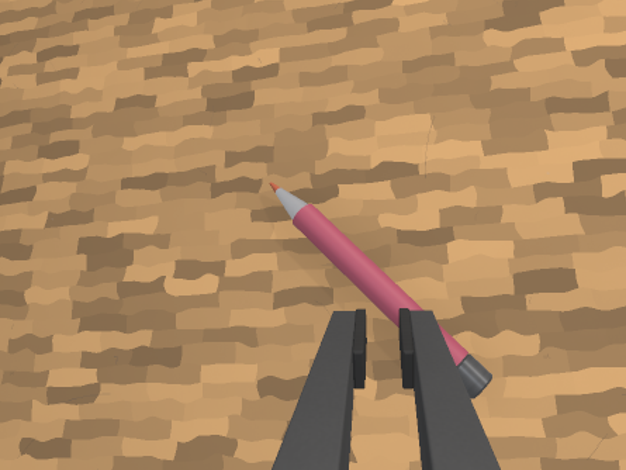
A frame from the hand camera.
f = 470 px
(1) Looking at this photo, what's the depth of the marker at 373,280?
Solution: 22 cm
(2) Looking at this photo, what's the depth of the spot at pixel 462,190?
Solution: 23 cm
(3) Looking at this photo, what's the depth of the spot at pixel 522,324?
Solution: 21 cm
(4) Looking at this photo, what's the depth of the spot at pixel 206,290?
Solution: 26 cm
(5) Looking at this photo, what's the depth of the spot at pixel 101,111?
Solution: 31 cm
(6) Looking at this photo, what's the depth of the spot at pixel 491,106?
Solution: 24 cm
